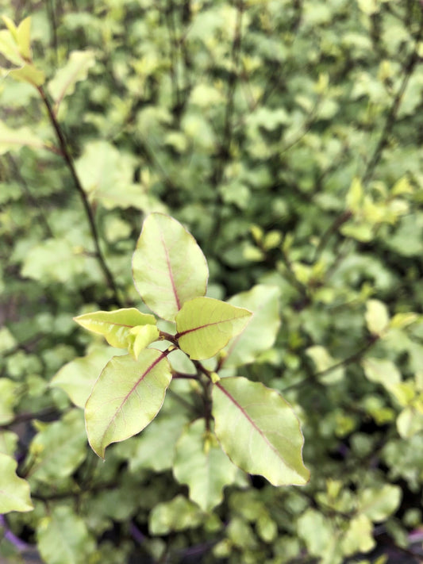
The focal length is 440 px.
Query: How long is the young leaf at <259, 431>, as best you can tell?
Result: Approximately 0.041 metres
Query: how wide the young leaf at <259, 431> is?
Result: Approximately 0.024 metres
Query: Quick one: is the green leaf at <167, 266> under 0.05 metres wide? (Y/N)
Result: Y
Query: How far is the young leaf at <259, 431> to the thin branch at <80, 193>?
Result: Approximately 0.127 metres
